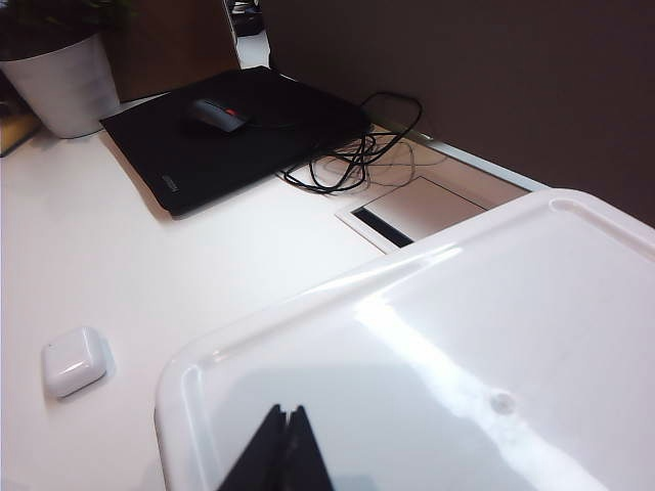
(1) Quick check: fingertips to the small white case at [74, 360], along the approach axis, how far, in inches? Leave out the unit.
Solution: 7.3
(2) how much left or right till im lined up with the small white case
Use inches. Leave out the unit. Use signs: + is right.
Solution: -7.4
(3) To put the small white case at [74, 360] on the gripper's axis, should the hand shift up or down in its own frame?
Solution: down
